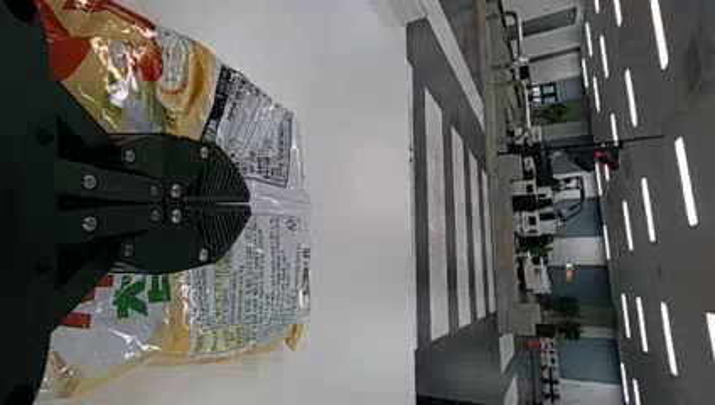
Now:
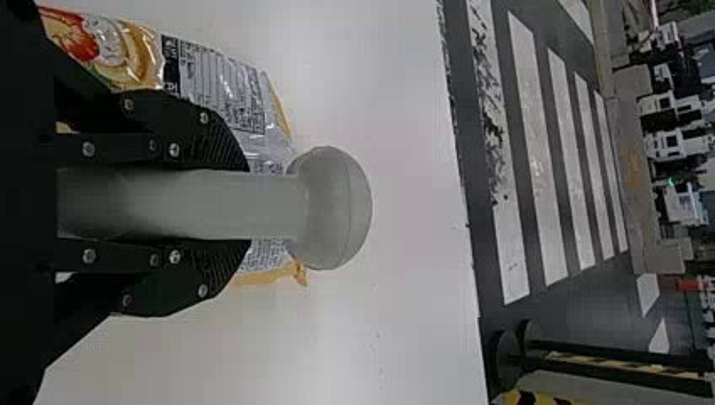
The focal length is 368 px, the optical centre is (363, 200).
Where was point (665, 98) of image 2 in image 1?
[529, 185]
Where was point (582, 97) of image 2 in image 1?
[473, 172]
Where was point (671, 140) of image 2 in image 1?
[532, 220]
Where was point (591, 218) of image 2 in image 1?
[470, 280]
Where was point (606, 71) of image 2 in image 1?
[491, 154]
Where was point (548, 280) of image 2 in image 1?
[433, 336]
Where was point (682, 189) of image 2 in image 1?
[536, 262]
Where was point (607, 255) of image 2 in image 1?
[480, 315]
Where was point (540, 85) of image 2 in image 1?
[443, 156]
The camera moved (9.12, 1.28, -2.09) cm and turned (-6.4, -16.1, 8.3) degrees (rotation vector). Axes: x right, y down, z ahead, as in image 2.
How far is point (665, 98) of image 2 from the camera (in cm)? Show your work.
In image 1: (529, 185)
Lens distortion: small
With the camera's turn undone = (529, 185) rotated by (6.4, 16.1, -8.3) degrees = (672, 99)
Disparity in x = 672 - 665 = 7 px, too small to triangulate
Estimated depth ≈ 709.0 cm
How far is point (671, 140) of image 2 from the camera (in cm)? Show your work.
In image 1: (532, 220)
Lens distortion: small
With the camera's turn undone = (532, 220) rotated by (6.4, 16.1, -8.3) degrees = (679, 140)
Disparity in x = 679 - 671 = 8 px, too small to triangulate
Estimated depth ≈ 714.8 cm
